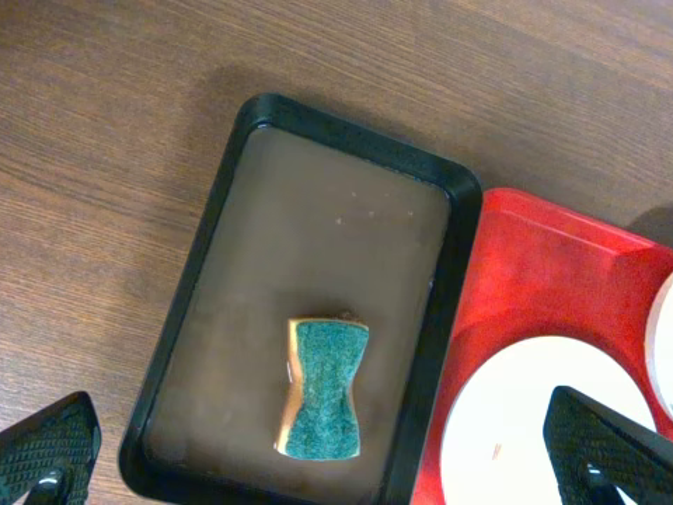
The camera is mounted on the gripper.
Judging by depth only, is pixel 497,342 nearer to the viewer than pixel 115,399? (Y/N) N
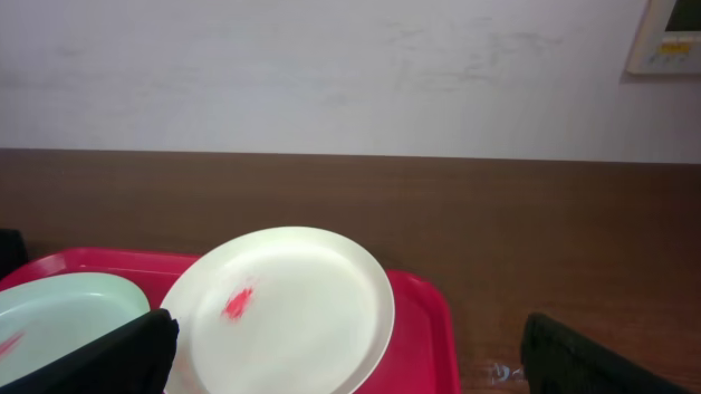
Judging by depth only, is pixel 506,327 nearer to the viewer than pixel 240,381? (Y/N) N
